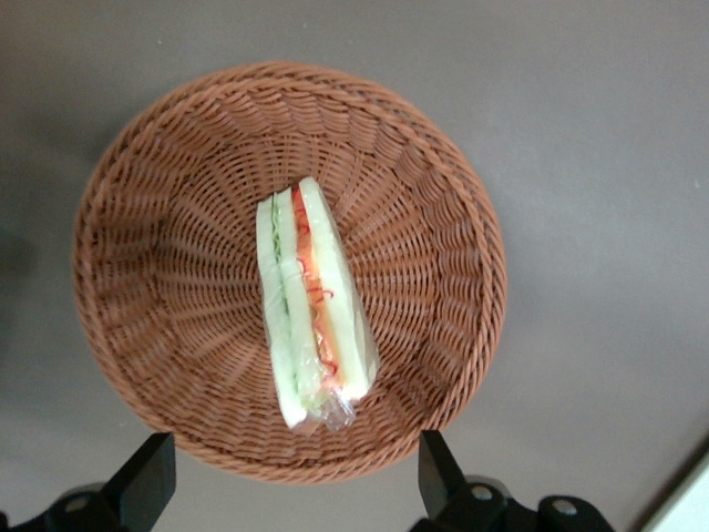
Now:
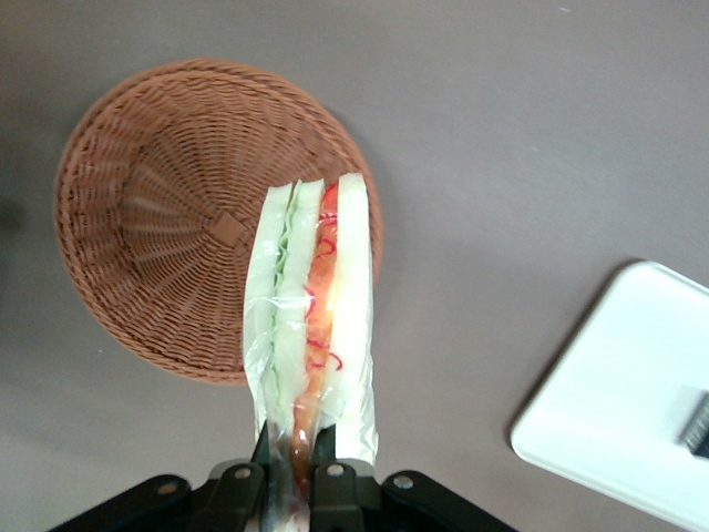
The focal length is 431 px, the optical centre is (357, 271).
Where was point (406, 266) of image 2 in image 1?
[515, 331]
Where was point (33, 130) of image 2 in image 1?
[52, 153]
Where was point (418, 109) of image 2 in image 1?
[546, 132]
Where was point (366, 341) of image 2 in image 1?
moved
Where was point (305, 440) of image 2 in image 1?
moved
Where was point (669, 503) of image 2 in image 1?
out of view
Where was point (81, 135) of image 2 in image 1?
[111, 162]
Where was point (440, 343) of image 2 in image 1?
[551, 427]
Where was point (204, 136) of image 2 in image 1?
[268, 164]
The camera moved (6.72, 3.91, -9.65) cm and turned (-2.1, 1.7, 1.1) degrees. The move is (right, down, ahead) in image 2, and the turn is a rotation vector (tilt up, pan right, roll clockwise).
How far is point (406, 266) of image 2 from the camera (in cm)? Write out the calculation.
Match in image 1: (515, 331)
Lens distortion: small
Corrected for the turn = (515, 331) rotated by (2.1, -1.7, -1.1) degrees = (501, 312)
Shift in x = 501 − 406 = 95 px
Pixels from centre = 501 − 357 = 144 px
Depth = (focal length × move right − pixels from centre × move ahead) / shift = (431 × 6.72 − 144 × (-9.65)) / 95 = (2896.32 − (-1389.6)) / 95 = 4285.92 / 95 = 45.1 cm
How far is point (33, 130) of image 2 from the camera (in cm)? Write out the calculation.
Match in image 1: (52, 153)
Lens distortion: small
Corrected for the turn = (52, 153) rotated by (2.1, -1.7, -1.1) degrees = (26, 139)
Shift in y = 139 − 130 = 9 px, too small to triangulate
Depth by eye ≈ 40.9 cm
